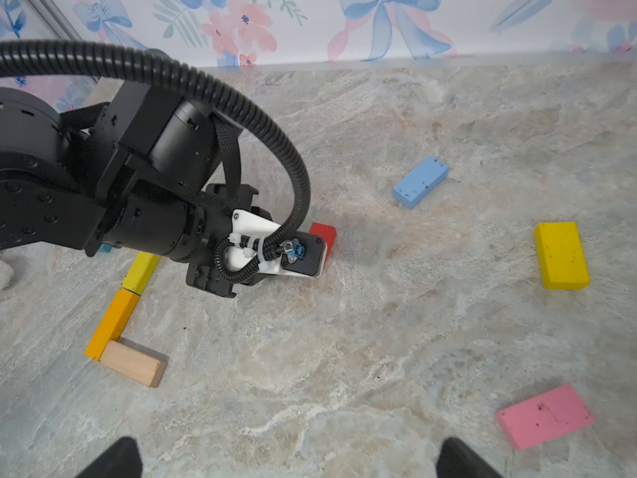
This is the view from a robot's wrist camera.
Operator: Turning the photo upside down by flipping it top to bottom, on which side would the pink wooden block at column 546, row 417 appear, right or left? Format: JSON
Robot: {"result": "right"}
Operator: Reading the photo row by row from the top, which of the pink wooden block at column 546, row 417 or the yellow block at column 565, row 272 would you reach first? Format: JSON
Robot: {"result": "the yellow block"}
